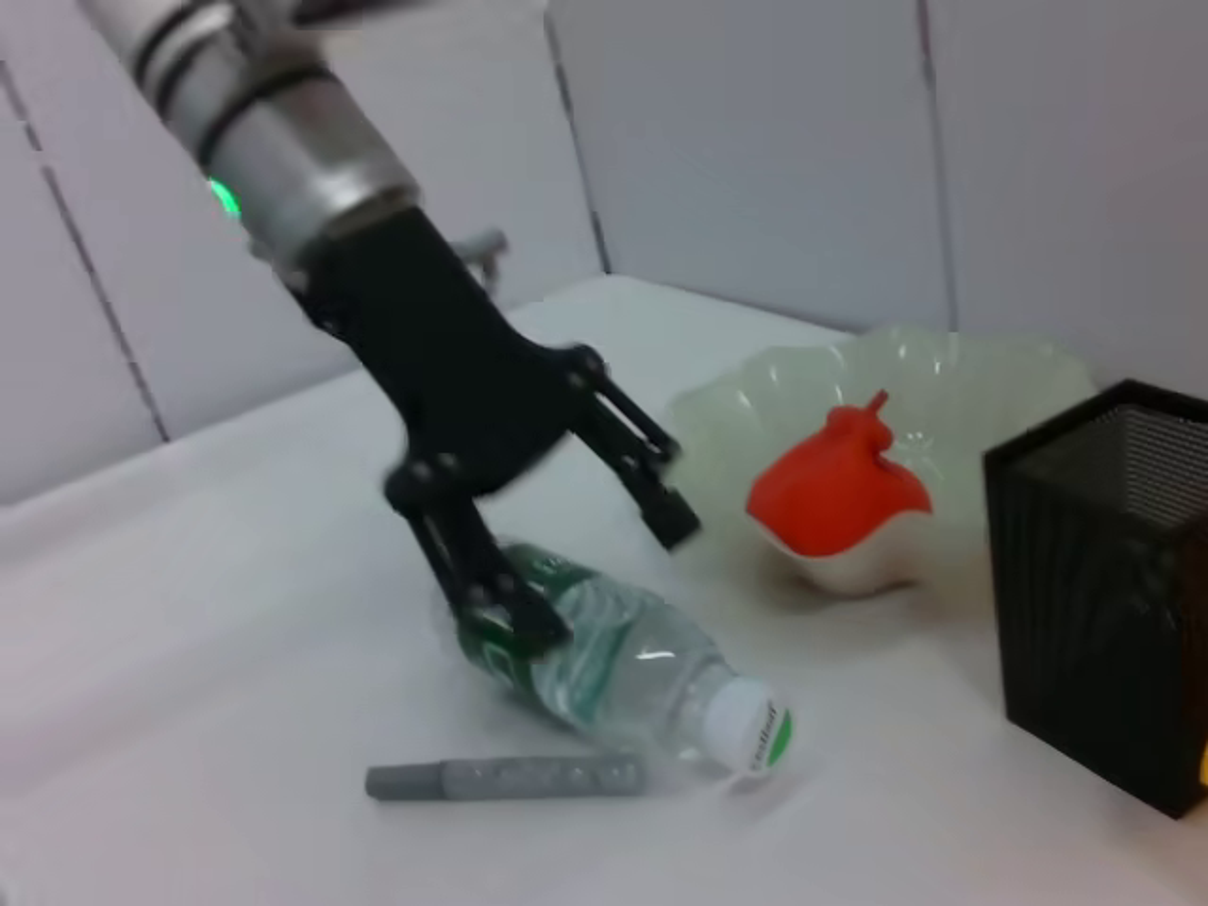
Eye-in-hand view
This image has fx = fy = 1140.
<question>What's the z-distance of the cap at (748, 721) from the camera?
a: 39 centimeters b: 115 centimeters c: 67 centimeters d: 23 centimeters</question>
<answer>a</answer>
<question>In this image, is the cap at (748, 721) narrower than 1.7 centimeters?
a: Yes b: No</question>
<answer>b</answer>
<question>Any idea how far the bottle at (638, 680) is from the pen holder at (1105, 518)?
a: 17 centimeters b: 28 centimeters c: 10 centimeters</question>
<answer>a</answer>
